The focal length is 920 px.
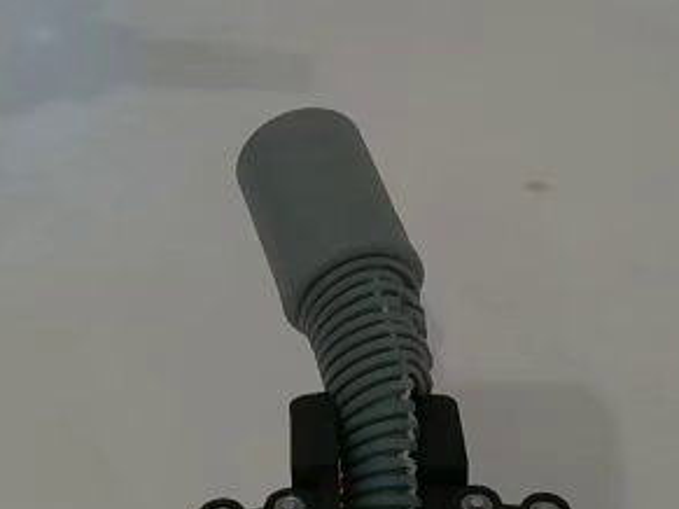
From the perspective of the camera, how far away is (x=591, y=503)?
23.5cm

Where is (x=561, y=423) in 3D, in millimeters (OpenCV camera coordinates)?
(61, 47, 251)

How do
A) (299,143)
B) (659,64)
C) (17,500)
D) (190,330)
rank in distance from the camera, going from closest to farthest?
(299,143)
(17,500)
(190,330)
(659,64)

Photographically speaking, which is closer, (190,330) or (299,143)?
(299,143)

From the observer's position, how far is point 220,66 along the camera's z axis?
1.194ft

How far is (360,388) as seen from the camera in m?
0.17

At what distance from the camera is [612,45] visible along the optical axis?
35.2 centimetres

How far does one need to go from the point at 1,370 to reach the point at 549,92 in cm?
21.2

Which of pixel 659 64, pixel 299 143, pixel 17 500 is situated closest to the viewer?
pixel 299 143

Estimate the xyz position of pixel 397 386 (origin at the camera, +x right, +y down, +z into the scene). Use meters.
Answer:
(0.010, 0.024, 0.164)

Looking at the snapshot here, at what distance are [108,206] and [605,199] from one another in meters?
0.17

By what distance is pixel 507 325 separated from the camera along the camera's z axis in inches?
10.80

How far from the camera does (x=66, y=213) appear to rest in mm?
318

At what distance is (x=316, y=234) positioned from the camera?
0.17 metres

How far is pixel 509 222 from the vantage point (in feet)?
0.98

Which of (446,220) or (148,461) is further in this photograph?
(446,220)

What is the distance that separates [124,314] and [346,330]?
14.1 centimetres

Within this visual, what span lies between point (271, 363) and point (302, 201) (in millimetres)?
106

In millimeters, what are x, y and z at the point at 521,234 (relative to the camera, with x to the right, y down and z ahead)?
(58, -6, 296)

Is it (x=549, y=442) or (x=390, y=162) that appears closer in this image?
(x=549, y=442)

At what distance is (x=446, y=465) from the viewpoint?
0.15 m

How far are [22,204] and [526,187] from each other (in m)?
0.17

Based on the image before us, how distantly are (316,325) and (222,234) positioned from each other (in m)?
0.14
